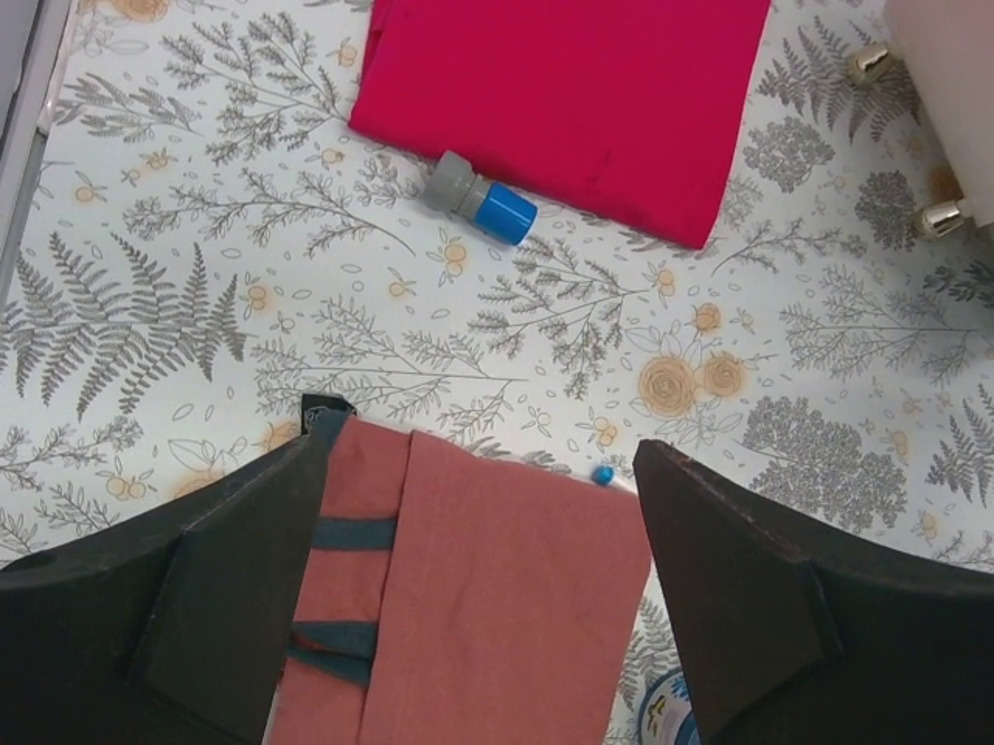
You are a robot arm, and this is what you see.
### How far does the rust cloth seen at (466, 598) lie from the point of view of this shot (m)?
0.322

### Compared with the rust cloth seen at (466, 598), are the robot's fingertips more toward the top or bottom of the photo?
top

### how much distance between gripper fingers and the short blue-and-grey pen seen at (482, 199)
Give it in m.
0.235

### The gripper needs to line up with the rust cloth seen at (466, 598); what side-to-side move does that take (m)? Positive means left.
+0.008

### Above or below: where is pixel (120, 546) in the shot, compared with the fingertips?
below

